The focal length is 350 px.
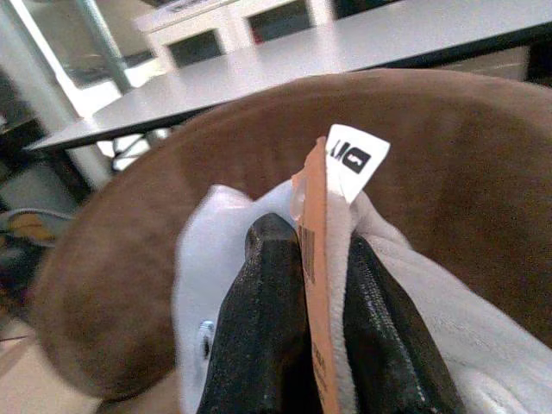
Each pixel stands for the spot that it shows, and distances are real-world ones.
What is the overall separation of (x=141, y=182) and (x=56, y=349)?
0.272 meters

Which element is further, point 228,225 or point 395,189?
point 395,189

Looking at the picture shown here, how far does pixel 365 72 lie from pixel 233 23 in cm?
84.1

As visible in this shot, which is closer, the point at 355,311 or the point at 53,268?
the point at 355,311

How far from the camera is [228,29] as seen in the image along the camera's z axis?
1.207 m

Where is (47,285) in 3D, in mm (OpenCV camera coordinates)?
(-335, 120, 506)

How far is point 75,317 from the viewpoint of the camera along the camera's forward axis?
506 millimetres

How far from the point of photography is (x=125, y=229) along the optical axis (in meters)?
0.553

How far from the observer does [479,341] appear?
0.252ft

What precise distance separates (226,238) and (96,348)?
514mm

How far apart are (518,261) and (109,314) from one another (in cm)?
54.1

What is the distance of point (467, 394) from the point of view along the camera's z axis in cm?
6.3

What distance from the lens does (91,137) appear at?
2.776ft

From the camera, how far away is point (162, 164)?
58.9 centimetres

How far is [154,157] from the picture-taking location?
0.597 m

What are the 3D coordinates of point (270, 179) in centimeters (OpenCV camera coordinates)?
(-1.0, -3.7, 54.3)

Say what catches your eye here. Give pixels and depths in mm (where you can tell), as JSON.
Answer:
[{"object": "white label", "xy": [355, 159], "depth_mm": 93}, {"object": "orange tag", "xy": [312, 260]}]
